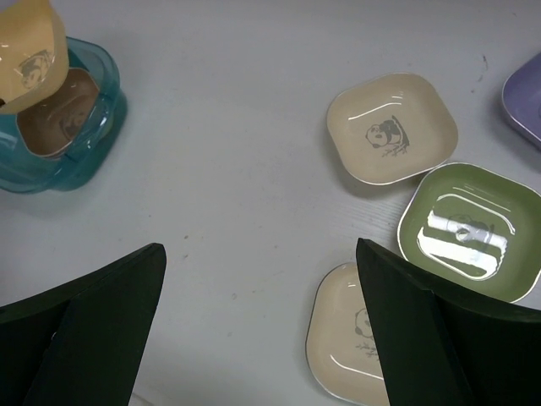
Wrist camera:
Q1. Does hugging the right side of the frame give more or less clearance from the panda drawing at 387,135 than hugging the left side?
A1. Less

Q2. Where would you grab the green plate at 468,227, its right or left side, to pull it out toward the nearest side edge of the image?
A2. Right

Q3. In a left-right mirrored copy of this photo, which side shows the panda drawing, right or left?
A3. Left

